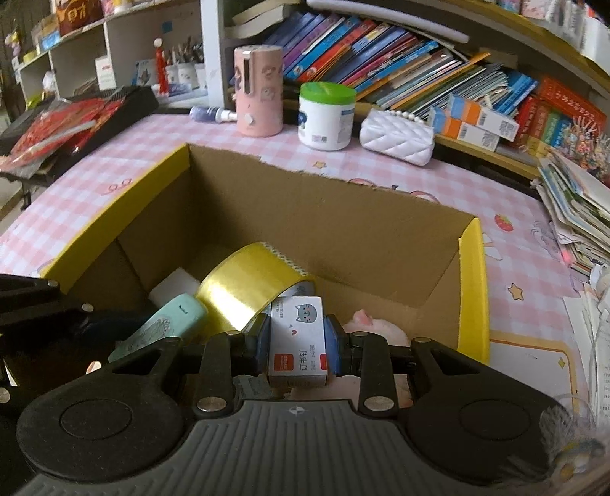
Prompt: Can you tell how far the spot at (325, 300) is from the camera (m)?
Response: 0.265 m.

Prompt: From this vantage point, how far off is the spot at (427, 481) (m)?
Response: 0.033 m.

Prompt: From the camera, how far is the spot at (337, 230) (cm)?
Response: 22.7 cm.

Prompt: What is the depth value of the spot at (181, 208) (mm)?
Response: 249 mm.

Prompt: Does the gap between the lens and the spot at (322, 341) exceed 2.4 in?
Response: Yes.

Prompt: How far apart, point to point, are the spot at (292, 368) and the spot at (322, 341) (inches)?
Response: 0.8 in.

